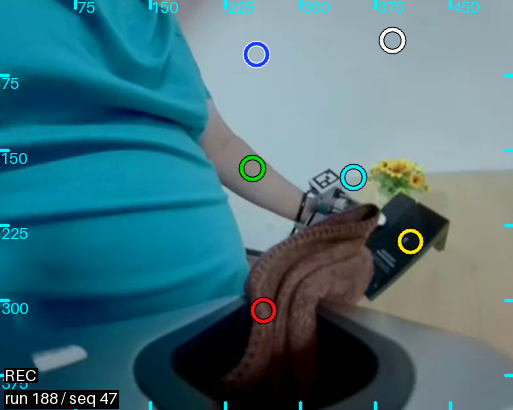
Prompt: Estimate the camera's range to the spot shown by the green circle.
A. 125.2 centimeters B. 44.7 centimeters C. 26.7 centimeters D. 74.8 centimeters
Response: B. 44.7 centimeters

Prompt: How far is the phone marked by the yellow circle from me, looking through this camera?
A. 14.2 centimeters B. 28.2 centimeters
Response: B. 28.2 centimeters

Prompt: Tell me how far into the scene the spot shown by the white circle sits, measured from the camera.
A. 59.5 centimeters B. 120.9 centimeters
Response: A. 59.5 centimeters

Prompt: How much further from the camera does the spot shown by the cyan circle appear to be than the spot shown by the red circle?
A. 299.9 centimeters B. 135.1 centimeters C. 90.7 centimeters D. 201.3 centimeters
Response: C. 90.7 centimeters

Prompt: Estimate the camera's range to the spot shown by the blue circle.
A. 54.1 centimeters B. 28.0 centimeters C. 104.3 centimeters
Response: C. 104.3 centimeters

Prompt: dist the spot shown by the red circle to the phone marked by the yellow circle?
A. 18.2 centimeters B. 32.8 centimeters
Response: B. 32.8 centimeters

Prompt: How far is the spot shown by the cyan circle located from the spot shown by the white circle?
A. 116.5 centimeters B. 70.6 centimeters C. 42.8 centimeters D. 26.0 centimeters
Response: B. 70.6 centimeters

